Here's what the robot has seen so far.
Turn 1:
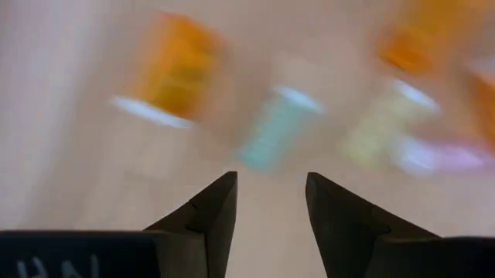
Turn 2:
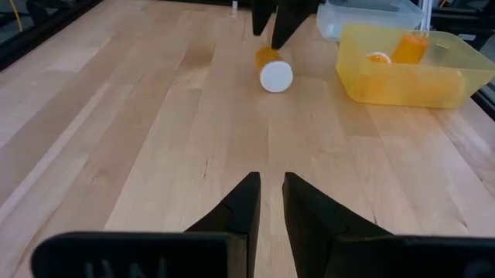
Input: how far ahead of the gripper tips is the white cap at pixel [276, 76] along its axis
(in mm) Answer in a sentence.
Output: The white cap at pixel [276, 76] lies ahead of the gripper tips, along the gripper axis, by 264 mm.
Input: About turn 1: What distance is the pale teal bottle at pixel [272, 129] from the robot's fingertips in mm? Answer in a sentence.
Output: The straight-line distance between the gripper tips and the pale teal bottle at pixel [272, 129] is 88 mm.
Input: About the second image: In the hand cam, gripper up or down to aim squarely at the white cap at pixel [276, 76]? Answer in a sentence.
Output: To line up on the white cap at pixel [276, 76], the camera view shows the gripper should go up.
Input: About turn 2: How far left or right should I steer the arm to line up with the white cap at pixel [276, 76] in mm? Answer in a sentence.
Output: The left/right gap between the gripper fingers and the white cap at pixel [276, 76] measures 26 mm right.
